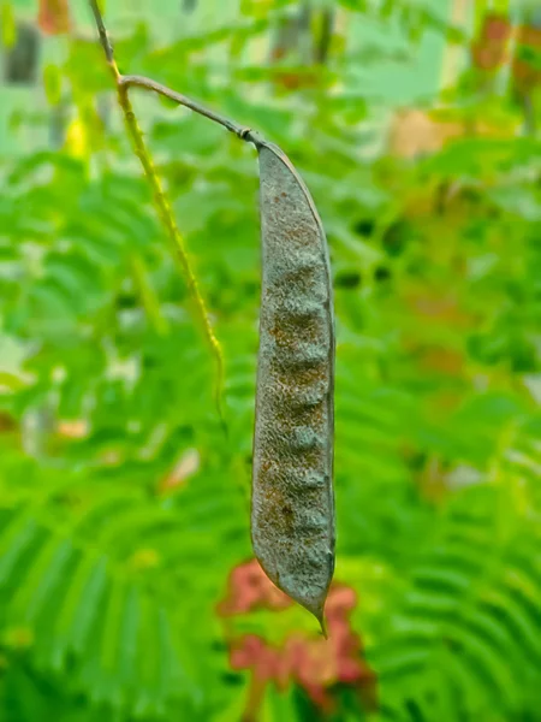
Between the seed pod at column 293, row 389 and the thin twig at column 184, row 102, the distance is 6.5 cm.
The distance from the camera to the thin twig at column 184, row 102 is 28.8 cm.
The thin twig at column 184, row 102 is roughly 0.2 cm across.
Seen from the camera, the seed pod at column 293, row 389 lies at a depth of 30.1 cm.
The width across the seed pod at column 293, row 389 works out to 1.6 cm.
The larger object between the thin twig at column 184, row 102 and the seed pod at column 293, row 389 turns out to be the seed pod.
